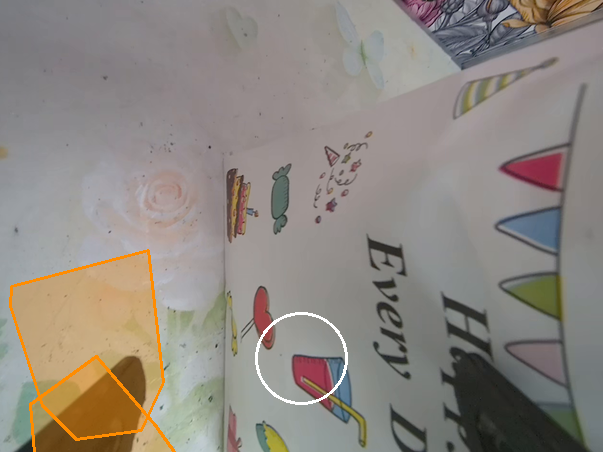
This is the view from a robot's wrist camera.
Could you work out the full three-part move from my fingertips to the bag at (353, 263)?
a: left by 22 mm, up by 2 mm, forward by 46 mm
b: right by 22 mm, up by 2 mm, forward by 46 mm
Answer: b
